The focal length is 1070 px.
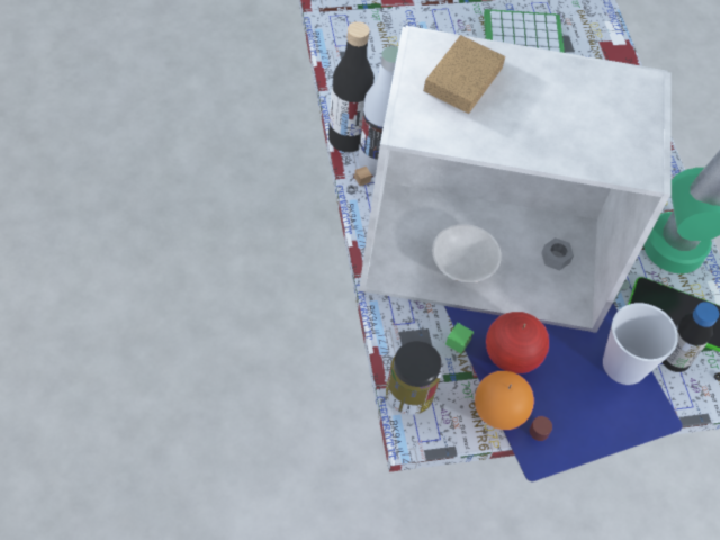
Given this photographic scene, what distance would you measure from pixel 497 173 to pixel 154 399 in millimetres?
912

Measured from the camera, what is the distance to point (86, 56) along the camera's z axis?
257.5 centimetres

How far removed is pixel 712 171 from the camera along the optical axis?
1.43m

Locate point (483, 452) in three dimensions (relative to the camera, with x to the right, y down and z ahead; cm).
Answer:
(16.1, 23.9, 139.7)

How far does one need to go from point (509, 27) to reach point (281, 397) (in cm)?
84.6

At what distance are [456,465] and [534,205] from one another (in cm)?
68.4

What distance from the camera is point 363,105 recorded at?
1563mm

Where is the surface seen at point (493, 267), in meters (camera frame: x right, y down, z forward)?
(0.189, -0.004, 1.517)

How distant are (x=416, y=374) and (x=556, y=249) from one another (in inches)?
13.63

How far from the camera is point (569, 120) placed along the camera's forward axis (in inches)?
50.32

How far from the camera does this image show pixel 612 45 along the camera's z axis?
181.6 cm

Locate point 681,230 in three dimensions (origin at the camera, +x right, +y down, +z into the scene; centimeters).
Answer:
(44.7, -5.6, 148.7)

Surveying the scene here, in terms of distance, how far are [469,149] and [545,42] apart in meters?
0.62

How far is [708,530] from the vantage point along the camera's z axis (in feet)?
6.72

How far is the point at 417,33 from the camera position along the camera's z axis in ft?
4.39

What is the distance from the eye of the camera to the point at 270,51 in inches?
103.58

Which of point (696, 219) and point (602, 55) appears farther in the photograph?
point (602, 55)

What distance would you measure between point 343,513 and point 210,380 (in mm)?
379

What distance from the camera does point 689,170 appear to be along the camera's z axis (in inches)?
58.82
